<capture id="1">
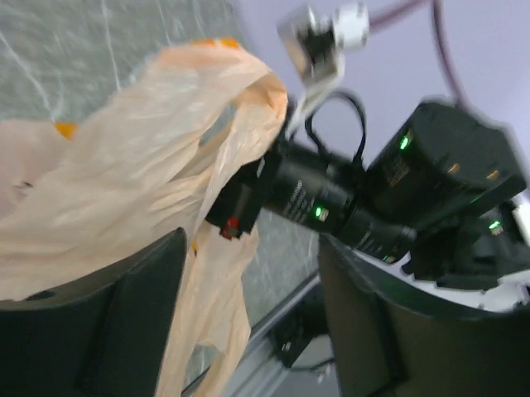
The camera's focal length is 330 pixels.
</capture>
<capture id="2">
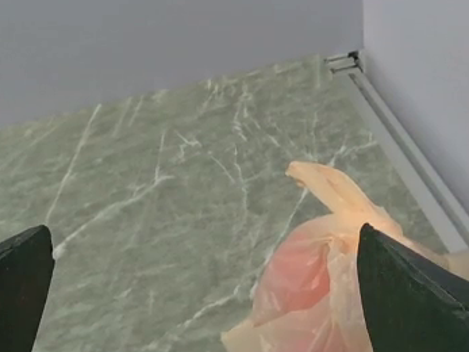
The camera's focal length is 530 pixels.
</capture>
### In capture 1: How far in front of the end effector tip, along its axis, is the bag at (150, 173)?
44 millimetres.

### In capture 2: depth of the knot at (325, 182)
412 millimetres.

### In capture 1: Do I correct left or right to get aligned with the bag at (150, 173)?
Left.

